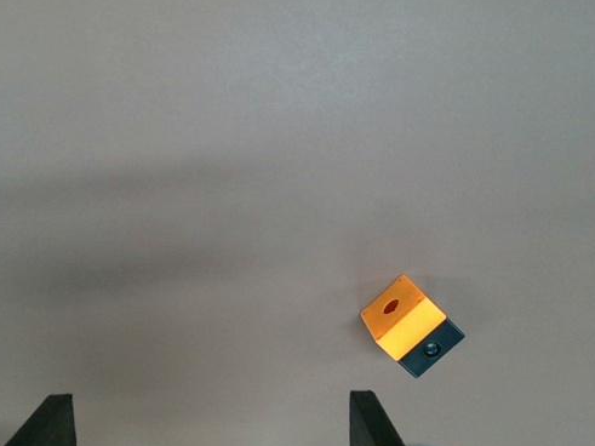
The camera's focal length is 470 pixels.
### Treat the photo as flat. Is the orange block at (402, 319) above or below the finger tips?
Above.

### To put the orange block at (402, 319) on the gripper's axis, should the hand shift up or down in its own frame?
Down.

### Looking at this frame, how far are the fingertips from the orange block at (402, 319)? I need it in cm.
Roughly 37.3 cm.

